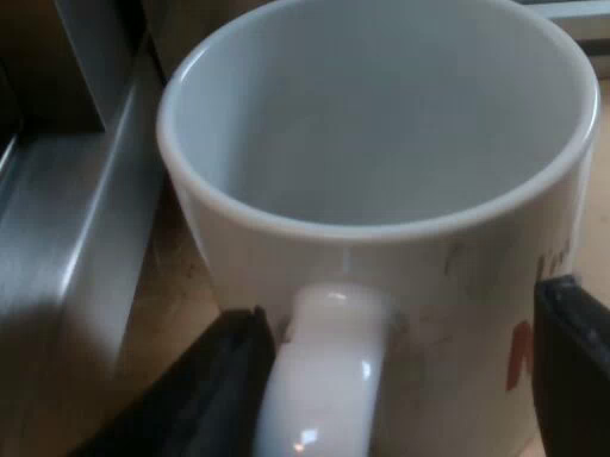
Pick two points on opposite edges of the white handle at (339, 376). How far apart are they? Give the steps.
Physical size ~ 1.5 cm
Endpoints: (274, 365), (378, 384)
Apparent size = sqrt((378 - 274)**2 + (384 - 365)**2) = 106 px
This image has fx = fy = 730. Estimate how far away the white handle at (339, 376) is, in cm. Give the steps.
Distance = focal length * physical size / apparent size = 730 * 1.5 / 106 = 10.3 cm
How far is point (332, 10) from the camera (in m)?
0.162
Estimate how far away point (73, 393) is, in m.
0.158
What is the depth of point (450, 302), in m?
0.117
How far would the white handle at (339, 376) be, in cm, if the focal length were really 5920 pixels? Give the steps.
Distance = focal length * physical size / apparent size = 5920 * 1.5 / 106 = 83.8 cm
